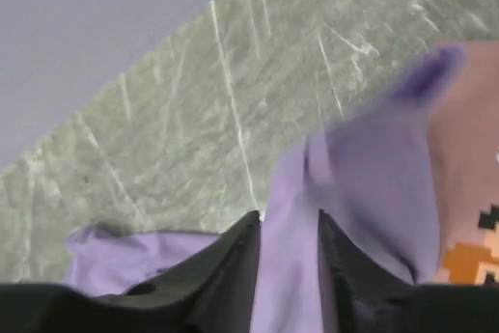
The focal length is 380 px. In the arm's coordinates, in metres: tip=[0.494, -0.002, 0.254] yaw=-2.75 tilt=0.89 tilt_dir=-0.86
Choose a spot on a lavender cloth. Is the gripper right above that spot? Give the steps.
Lavender cloth: pixel (361, 170)
Where the gripper would land: (384, 182)
Gap right in the image: about -0.023 m
Gap up in the image: about 0.012 m
Image right, in the arm's axes = (cos(yaw), sin(yaw)) = (cos(-2.75), sin(-2.75)) = (-0.924, -0.382)
Image up, in the arm's axes = (-sin(yaw), cos(yaw)) = (0.382, -0.924)
Move = gap right * image right + gap up * image up = -0.023 * (-0.924, -0.382) + 0.012 * (0.382, -0.924) = (0.026, -0.002) m
New position = tip + move = (0.494, -0.002) + (0.026, -0.002) = (0.520, -0.004) m
Length of the move = sqrt(0.026^2 + (-0.002)^2) = 0.026 m
Lined up (within 0.02 m)? 0.026 >= 0.02, so no
